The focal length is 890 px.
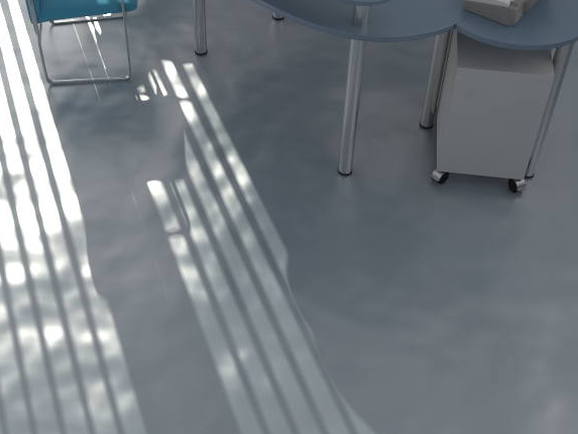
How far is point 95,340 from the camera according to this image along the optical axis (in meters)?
3.17

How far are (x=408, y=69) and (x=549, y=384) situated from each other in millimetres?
1755

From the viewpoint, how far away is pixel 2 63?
13.9 feet

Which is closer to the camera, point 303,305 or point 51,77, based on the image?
point 303,305

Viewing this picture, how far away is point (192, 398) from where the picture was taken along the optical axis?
303cm

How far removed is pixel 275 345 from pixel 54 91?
1.73 metres

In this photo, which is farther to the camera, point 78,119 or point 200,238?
point 78,119

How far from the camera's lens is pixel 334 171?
12.4ft

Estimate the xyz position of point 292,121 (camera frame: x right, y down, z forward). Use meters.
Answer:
(0.01, -0.43, 4.00)

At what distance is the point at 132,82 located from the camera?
4.16 meters

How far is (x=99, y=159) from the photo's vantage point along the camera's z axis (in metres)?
3.80

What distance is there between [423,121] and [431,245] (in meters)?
0.70

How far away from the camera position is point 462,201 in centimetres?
369

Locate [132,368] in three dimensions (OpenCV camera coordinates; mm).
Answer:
(-541, 523, 3098)

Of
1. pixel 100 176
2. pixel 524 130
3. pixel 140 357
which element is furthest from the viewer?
pixel 100 176

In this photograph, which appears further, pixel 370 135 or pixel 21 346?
pixel 370 135

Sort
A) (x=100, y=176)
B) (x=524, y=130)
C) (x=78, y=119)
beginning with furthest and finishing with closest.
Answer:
(x=78, y=119)
(x=100, y=176)
(x=524, y=130)

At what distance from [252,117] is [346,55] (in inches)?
25.7

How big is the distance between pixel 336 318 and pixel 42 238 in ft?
3.91

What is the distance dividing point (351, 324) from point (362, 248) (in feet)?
1.20

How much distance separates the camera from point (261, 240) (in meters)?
3.52

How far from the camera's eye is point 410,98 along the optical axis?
4.13 m

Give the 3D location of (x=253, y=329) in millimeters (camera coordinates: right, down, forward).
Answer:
(-128, 401, 3227)
